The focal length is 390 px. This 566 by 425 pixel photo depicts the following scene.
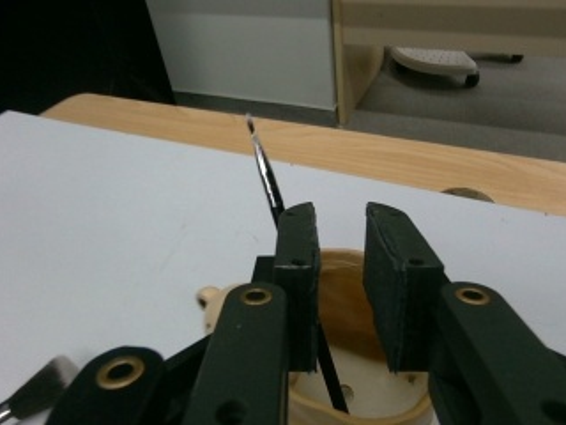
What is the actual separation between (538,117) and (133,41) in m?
1.514

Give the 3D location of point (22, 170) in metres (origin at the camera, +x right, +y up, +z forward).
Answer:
(-0.258, 0.041, 0.397)

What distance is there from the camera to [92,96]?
22.21 inches

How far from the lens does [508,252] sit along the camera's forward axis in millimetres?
240

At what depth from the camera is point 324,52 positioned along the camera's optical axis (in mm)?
1355

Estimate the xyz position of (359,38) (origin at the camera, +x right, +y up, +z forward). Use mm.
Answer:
(266, 600, 1304)

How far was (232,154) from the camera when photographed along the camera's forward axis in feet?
1.208

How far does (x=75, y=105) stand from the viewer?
1.789 feet

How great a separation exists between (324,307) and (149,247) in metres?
0.159

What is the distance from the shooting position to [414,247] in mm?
82

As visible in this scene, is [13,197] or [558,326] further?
[13,197]

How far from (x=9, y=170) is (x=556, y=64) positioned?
2114 millimetres

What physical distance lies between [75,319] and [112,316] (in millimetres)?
24

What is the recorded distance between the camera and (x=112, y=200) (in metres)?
0.340

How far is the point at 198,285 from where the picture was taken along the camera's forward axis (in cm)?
25.8

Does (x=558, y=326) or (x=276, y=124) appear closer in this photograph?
(x=558, y=326)

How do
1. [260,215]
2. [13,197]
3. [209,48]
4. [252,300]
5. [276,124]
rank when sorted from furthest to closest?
1. [209,48]
2. [276,124]
3. [13,197]
4. [260,215]
5. [252,300]
